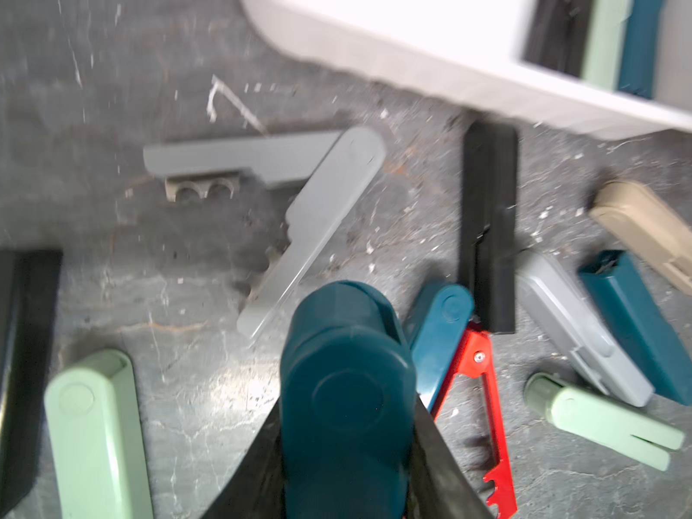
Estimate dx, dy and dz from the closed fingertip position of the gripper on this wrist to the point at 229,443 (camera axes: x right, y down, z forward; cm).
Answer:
(-8.0, 6.8, 10.3)

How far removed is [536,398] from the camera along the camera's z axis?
0.233m

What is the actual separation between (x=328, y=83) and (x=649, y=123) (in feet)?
0.686

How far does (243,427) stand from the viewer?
0.661ft

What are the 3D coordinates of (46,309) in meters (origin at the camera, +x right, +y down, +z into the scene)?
(-0.170, 0.026, 0.167)

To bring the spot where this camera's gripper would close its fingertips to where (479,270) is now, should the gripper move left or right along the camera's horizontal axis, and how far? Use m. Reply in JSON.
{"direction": "right", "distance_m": 0.093}

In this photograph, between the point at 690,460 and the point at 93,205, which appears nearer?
the point at 93,205

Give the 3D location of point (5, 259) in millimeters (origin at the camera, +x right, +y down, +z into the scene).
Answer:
(-176, 0, 152)

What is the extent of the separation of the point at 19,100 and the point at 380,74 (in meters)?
0.216

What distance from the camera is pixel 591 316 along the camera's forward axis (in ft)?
0.702

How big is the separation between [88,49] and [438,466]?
10.40 inches

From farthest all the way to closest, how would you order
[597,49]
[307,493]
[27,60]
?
[597,49] > [27,60] > [307,493]

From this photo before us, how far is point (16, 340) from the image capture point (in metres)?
0.153

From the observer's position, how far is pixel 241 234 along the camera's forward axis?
195 millimetres

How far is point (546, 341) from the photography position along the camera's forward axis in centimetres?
24.8

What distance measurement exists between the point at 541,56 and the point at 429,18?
8.5 cm

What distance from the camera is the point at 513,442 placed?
24.5cm

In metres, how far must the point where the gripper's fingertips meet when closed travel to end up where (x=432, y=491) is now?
0.034

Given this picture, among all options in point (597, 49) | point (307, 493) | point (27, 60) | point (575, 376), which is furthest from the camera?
point (575, 376)

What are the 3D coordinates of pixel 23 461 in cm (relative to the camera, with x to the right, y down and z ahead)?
(-17.8, 10.4, 16.6)

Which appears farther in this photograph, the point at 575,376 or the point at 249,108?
the point at 575,376

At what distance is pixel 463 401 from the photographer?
0.232m

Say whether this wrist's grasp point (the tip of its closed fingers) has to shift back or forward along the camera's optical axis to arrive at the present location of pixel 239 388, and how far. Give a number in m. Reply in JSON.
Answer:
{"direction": "forward", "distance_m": 0.103}

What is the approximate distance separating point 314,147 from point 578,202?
233 mm

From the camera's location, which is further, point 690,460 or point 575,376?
point 690,460

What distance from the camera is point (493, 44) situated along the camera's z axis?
22.2 cm

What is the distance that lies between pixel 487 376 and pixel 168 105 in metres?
0.277
